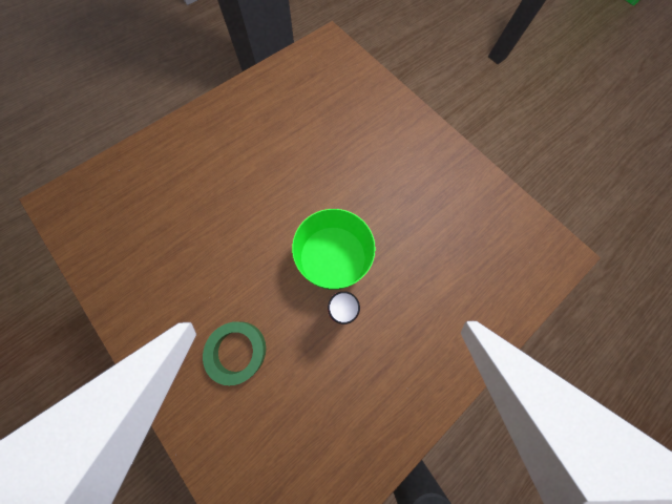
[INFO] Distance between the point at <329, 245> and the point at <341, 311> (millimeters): 200 millimeters
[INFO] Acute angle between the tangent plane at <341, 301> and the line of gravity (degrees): 90°
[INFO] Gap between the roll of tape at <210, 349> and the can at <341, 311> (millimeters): 140 millimeters
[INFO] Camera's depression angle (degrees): 75°
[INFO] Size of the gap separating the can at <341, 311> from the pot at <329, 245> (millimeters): 11 millimeters
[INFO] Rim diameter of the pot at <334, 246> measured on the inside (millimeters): 156 millimeters
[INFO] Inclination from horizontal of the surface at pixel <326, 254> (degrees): 0°
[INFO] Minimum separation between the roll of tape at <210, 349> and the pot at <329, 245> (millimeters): 142 millimeters
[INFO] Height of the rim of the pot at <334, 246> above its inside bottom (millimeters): 84 millimeters
